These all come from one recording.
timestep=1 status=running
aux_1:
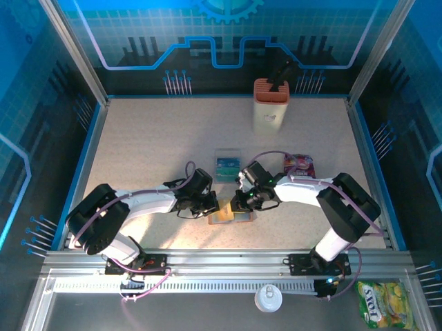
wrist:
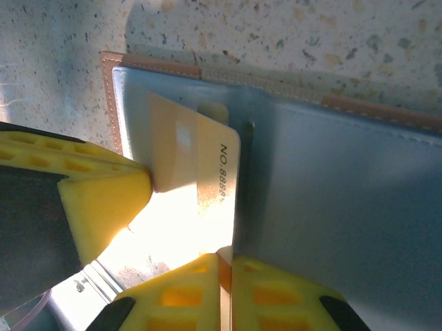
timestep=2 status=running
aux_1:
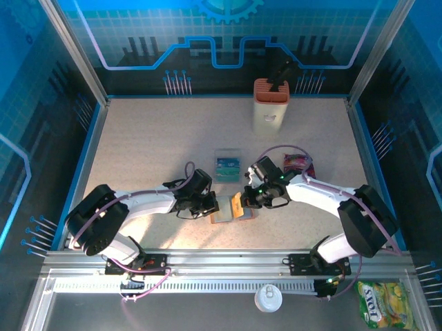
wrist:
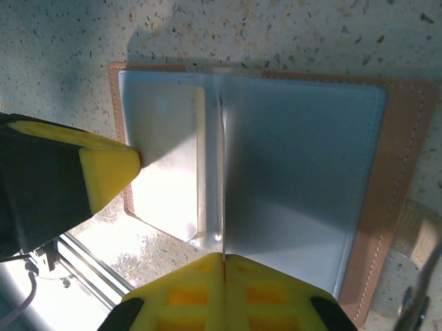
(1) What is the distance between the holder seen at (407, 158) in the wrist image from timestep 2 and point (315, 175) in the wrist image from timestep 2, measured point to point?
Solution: 3.2 cm
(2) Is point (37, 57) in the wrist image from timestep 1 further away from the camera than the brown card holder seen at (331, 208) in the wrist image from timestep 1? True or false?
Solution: true
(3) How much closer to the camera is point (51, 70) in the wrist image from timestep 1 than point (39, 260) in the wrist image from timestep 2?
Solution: 18.4 cm
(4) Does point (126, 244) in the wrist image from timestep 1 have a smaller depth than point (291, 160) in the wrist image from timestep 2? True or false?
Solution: false
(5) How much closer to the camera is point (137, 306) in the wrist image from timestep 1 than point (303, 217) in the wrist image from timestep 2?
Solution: 5.9 cm
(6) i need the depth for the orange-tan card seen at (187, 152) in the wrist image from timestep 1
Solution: 10.0 cm
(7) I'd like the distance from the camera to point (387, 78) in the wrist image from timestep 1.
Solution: 6.1 cm
